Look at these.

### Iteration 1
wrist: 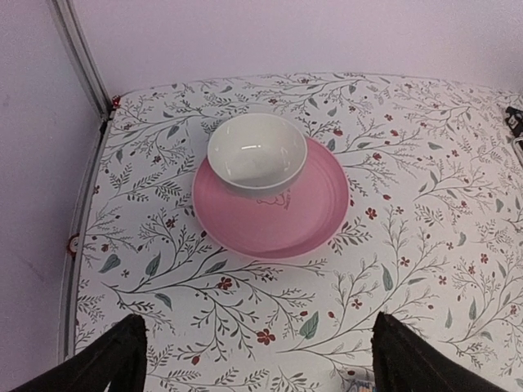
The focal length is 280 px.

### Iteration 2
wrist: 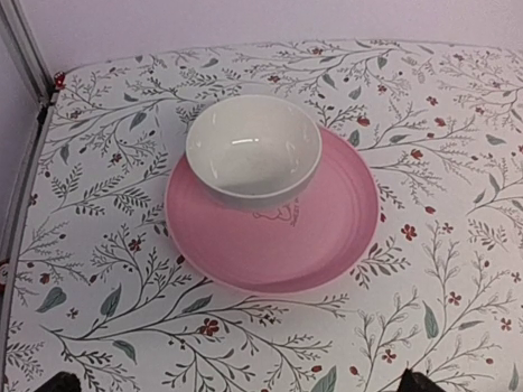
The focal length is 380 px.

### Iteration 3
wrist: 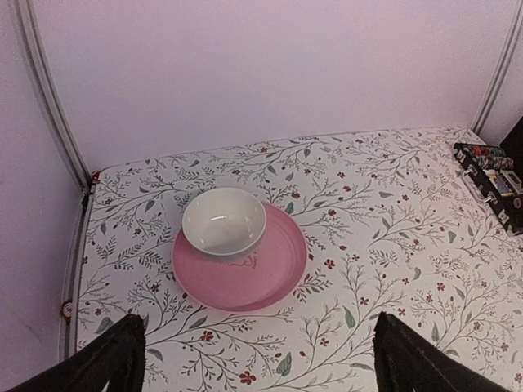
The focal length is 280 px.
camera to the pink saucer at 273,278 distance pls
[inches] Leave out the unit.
15.2
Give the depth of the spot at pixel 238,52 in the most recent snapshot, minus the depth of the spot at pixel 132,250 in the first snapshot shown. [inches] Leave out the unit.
5.5
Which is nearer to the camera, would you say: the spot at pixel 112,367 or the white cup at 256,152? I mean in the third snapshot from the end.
spot at pixel 112,367
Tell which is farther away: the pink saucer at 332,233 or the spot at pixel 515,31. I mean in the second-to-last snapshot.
spot at pixel 515,31
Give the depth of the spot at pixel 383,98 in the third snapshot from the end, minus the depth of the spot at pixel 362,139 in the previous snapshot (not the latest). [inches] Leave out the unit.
2.5
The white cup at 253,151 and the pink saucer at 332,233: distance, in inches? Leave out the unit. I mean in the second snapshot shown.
4.2
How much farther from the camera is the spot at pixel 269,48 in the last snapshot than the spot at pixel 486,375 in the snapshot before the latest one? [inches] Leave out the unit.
7.6
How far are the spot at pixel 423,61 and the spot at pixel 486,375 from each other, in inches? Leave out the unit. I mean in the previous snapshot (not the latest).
17.2
